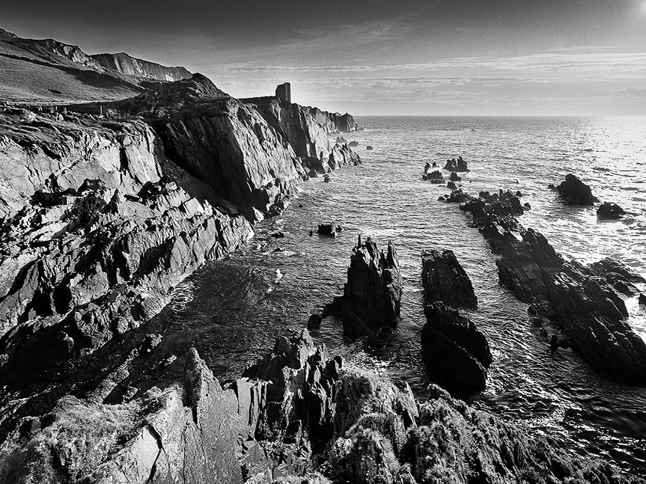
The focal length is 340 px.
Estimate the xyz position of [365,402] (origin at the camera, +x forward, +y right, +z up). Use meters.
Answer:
(17.75, 2.18, -8.24)

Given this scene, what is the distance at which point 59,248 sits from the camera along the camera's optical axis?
30.4 m

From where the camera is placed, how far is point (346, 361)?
26.5 metres

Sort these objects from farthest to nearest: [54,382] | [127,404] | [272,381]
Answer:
[54,382] → [272,381] → [127,404]

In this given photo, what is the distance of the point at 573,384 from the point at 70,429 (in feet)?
95.9

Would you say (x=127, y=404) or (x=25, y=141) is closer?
(x=127, y=404)

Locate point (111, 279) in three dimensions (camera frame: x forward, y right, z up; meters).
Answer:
(32.05, -19.77, -3.49)

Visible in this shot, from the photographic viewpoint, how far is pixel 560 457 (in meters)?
16.6

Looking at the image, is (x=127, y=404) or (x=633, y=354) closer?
(x=127, y=404)

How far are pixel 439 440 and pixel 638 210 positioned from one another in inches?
2633

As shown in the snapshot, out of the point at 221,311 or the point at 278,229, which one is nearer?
the point at 221,311

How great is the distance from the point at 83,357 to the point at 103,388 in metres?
4.75

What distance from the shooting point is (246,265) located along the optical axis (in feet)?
138

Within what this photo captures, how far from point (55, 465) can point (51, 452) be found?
1.49 feet

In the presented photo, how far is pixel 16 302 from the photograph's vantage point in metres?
26.5

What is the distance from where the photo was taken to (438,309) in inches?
1152

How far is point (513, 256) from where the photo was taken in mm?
40911

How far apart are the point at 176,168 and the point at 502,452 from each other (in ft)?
176

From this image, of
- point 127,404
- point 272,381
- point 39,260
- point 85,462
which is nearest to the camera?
point 85,462

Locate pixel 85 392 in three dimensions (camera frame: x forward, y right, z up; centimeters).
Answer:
(2301, -1584, -1003)

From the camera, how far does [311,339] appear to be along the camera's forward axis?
84.3ft

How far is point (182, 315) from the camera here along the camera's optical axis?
32.1 metres

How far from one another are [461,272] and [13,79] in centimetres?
9700
